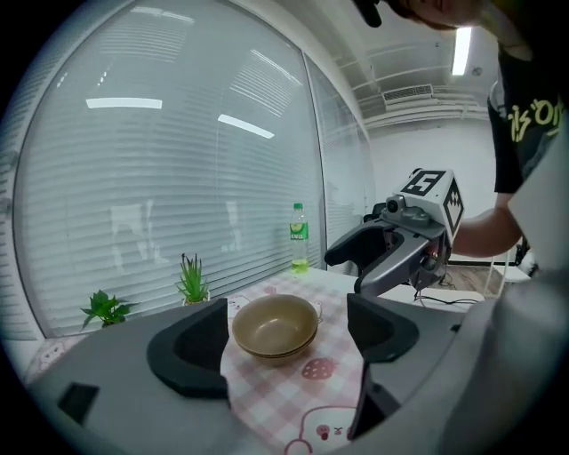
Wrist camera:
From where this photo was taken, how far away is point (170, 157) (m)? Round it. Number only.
0.24

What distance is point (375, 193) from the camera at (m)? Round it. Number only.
2.20

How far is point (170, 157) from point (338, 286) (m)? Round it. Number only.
0.55

